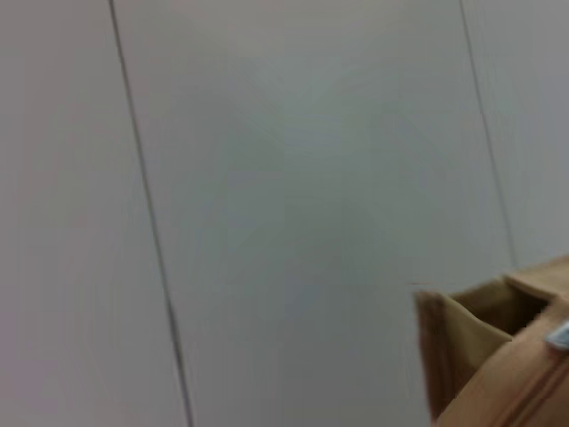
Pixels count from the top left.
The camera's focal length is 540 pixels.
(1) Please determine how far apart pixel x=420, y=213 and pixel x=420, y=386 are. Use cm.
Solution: 18.4 cm
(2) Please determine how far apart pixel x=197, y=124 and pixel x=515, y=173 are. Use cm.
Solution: 38.6 cm
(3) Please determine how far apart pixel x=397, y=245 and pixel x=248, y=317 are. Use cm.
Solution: 18.4 cm
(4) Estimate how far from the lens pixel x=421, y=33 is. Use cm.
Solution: 61.9 cm
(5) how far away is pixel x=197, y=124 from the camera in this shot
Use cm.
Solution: 51.2 cm
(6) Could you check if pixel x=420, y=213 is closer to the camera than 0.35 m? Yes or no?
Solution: no
